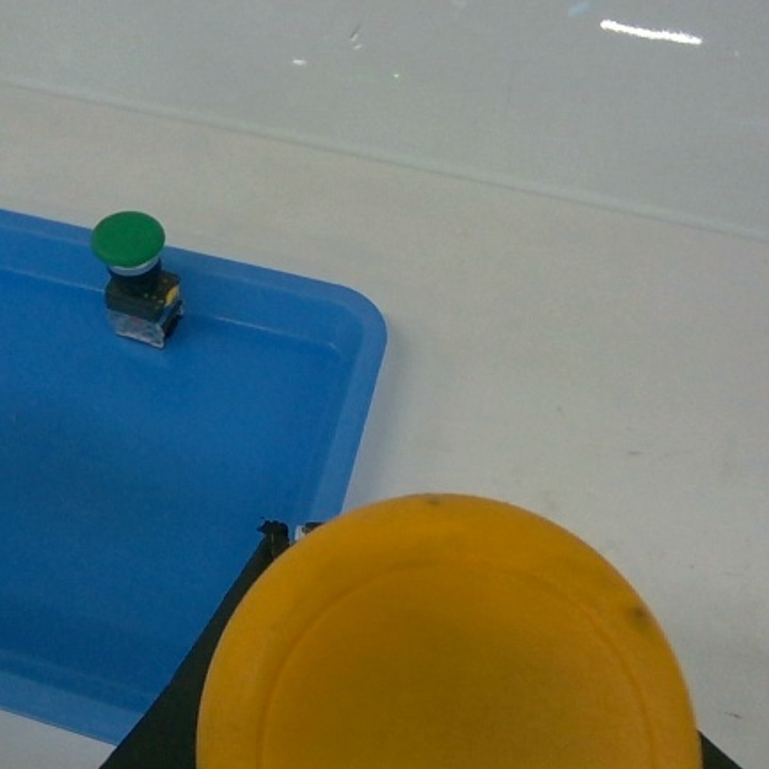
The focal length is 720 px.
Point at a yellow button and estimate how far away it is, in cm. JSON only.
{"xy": [446, 688], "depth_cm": 6.4}
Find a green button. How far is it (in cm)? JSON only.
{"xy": [134, 274], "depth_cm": 37.2}
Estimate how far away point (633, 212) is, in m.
0.524
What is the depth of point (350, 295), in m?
0.412
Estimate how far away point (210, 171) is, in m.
0.518
